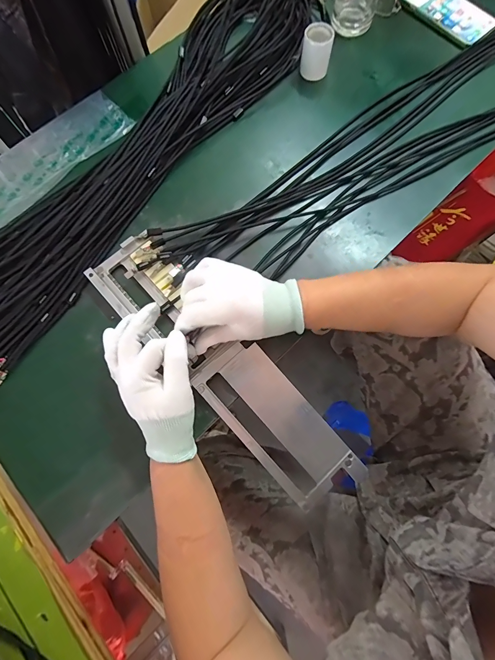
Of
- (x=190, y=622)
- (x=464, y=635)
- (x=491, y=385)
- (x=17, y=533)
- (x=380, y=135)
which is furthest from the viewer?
(x=380, y=135)

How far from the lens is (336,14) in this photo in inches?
19.58

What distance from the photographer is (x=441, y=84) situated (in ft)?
1.539

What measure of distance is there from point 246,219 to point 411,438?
14.96 inches

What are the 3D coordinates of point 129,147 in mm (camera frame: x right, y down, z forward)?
(-165, -255, 436)

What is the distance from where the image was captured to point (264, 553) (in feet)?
1.529

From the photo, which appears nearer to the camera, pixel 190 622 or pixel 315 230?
pixel 190 622

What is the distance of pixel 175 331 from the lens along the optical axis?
1.031ft

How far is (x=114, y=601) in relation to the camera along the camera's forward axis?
1.963ft

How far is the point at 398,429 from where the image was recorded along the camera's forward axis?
17.44 inches

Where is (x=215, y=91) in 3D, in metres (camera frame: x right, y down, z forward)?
(-0.047, -0.354, 0.462)

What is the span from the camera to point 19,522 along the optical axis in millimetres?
324

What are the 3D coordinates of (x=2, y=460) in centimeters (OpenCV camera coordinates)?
(-27.6, 14.7, 35.1)

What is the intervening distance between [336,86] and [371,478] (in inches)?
23.28

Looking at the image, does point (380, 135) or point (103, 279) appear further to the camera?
point (380, 135)

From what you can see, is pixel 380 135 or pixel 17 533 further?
pixel 380 135

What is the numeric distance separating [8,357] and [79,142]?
0.325 m

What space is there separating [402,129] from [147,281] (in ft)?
1.453

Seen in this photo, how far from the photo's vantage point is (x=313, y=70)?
0.476m

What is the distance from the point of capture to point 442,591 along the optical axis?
0.205 metres

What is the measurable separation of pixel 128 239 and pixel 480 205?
63.4 centimetres

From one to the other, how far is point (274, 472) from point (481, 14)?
0.751m

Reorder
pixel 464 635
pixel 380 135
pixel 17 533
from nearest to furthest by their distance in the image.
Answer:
pixel 464 635, pixel 17 533, pixel 380 135
